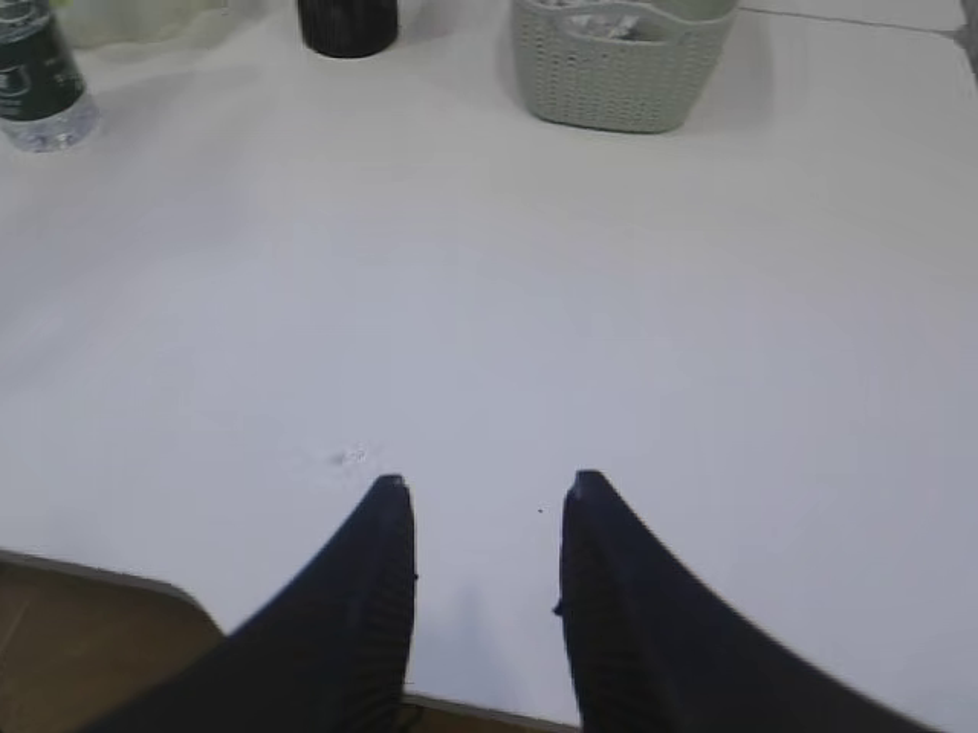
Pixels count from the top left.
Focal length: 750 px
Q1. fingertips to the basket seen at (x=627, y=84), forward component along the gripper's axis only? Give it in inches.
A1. 16.7 in

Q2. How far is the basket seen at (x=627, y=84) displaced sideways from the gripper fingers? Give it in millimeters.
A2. 103 mm to the right

